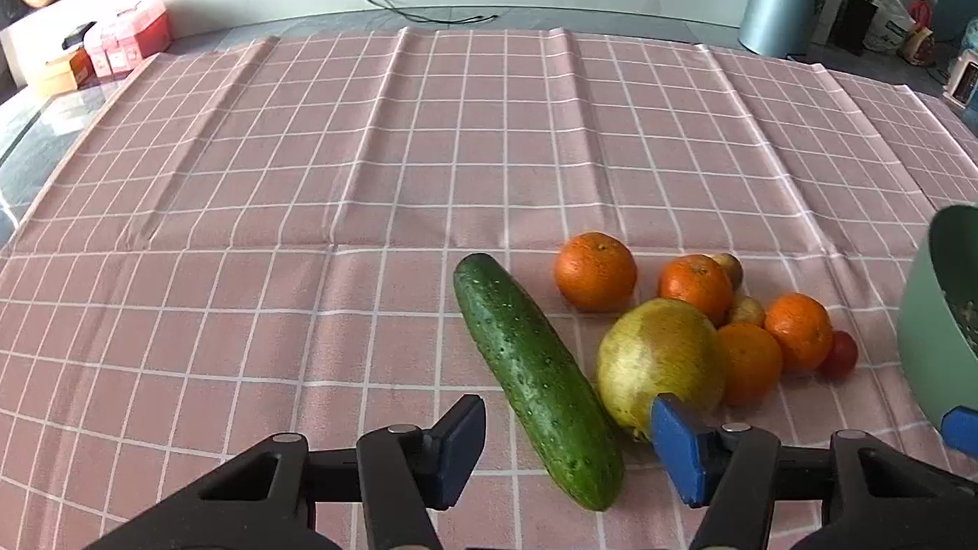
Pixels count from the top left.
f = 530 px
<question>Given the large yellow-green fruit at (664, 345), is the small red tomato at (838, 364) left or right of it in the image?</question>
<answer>Right</answer>
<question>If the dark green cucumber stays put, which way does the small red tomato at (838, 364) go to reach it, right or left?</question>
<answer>Left</answer>
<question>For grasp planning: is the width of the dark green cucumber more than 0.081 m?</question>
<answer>No</answer>
